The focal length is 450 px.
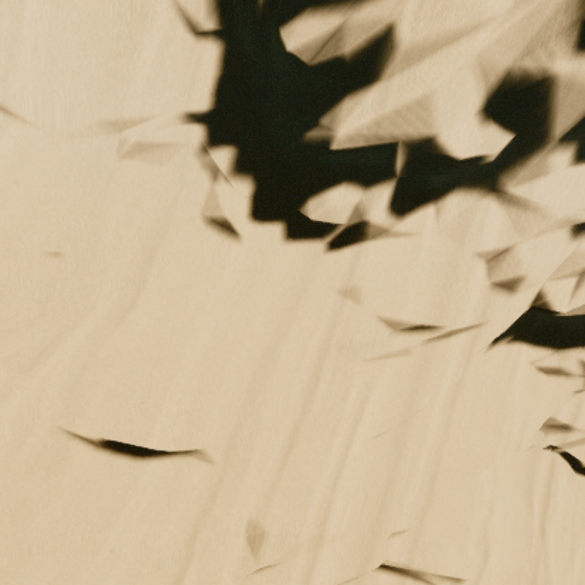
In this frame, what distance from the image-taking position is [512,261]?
24.4 ft

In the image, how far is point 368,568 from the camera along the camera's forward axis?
7.09 meters

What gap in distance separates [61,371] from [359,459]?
4.62m

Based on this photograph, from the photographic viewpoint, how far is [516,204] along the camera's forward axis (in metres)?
7.40

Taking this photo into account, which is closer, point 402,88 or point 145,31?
point 402,88

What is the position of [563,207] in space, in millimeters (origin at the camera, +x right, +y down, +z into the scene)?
(4120, -1254, 7230)

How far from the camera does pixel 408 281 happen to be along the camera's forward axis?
7.47m

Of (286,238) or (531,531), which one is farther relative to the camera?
(531,531)

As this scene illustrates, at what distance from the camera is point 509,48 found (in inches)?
246

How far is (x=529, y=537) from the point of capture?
8894mm

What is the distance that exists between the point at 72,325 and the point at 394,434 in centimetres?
531

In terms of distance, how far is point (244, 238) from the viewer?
7.54 meters

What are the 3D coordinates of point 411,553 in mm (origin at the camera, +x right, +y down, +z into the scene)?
(2018, 4453, 7390)

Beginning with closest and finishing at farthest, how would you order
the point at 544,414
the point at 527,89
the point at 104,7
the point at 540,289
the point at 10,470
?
the point at 10,470
the point at 527,89
the point at 104,7
the point at 540,289
the point at 544,414

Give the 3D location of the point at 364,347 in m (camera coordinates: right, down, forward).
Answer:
(1.18, 0.95, 7.48)

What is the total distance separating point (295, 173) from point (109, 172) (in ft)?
9.73

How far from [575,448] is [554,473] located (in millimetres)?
1030

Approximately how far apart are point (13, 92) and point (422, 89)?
5854 millimetres

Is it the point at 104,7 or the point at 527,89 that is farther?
the point at 104,7

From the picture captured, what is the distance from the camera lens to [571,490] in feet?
35.4

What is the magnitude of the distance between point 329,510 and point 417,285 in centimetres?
376

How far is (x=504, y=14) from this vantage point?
6.11 m

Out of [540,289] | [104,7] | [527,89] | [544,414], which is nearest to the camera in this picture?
[527,89]
